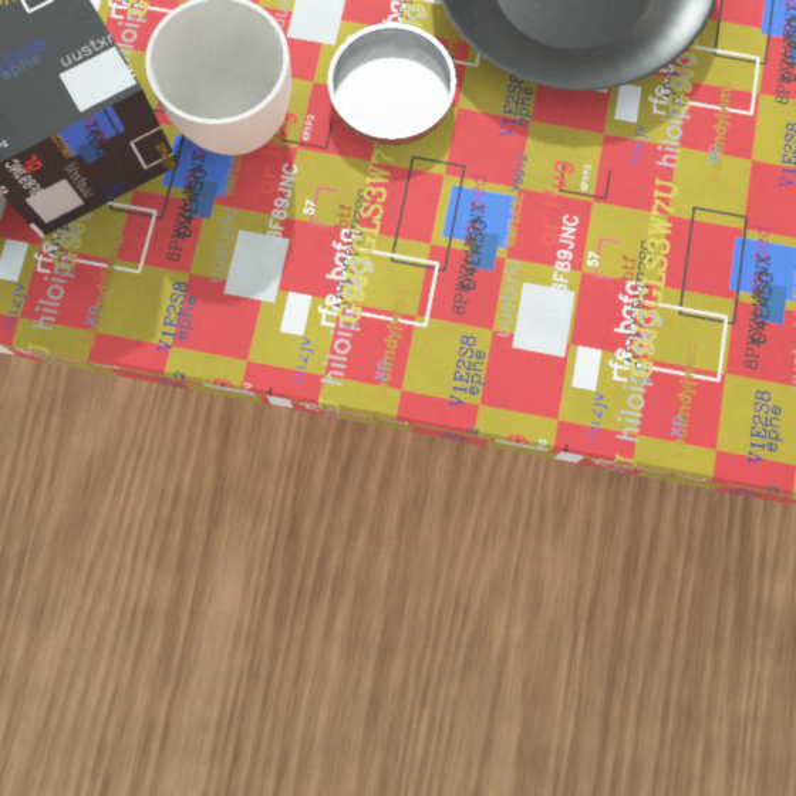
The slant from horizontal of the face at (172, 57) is 83 deg.
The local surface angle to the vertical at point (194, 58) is 15 deg.
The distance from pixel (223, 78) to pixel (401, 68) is 10.0 centimeters.
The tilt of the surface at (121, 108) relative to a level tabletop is 89 deg.
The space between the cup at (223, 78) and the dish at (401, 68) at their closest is 2.3 centimeters.
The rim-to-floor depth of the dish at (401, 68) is 1.1 centimeters.
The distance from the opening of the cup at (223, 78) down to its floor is 5.3 centimeters.
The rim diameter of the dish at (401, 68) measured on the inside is 6.6 centimeters.
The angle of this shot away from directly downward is 13 deg.
